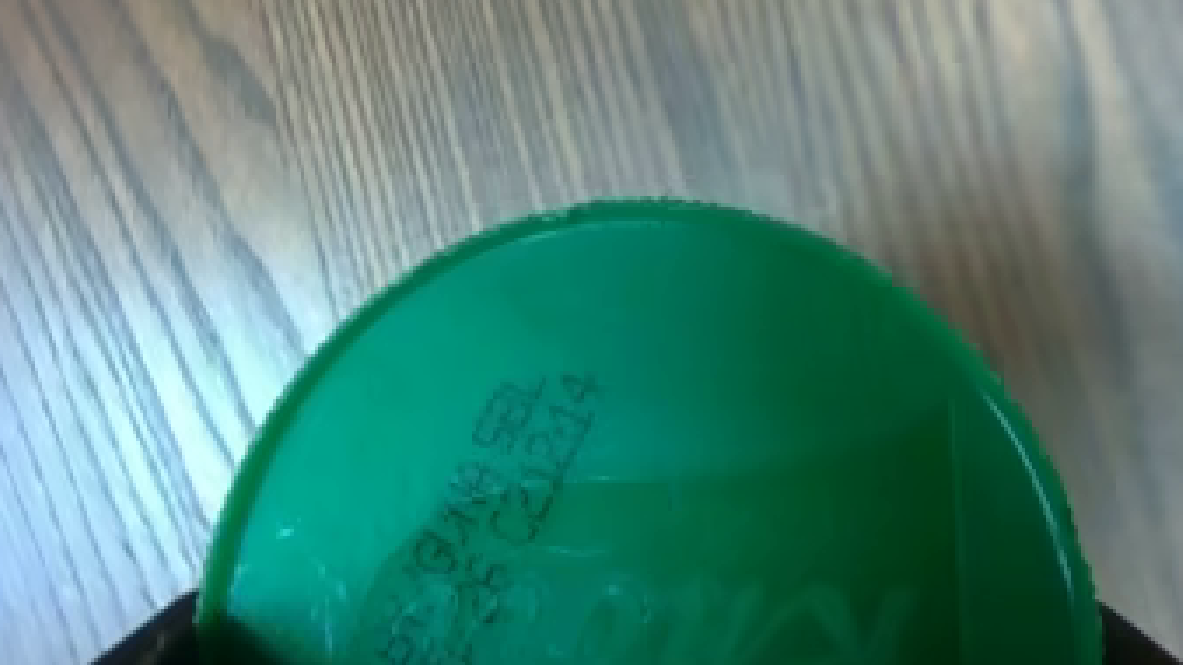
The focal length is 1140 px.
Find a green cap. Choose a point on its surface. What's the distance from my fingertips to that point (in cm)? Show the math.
Where the fingertips would meet: at (656, 657), depth ~ 9.5 cm
Green cap: at (649, 596), depth ~ 7.4 cm
Forward = object depth - fingertip depth = 7.4 - 9.5 = -2.1 cm
Right of the fingertips ~ 0.0 cm
Down from the fingertips ~ -1.2 cm
Straight-line distance = sqrt(forward**2 + right**2 + down**2) = sqrt((-2.1)**2 + 0.0**2 + (-1.2)**2) = 2.4 cm
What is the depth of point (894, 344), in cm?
7.5
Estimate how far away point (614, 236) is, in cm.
7.8
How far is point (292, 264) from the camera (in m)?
0.244
